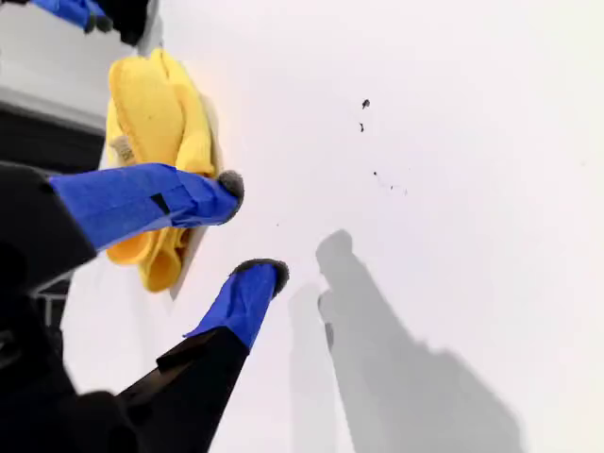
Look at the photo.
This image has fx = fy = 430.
### If I'm looking through this camera, how far away is the spot at pixel (402, 291)? In inches, please. Format: JSON
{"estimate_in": 4.7}

### The spot at pixel (396, 374) is how far from the camera? In inches, please. Format: JSON
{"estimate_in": 4.6}

### What is the distance between the camera and the spot at pixel (480, 434)? In inches, please. Format: JSON
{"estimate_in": 3.8}

### The spot at pixel (245, 141): more than 6 inches from the lens or not? Format: JSON
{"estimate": true}

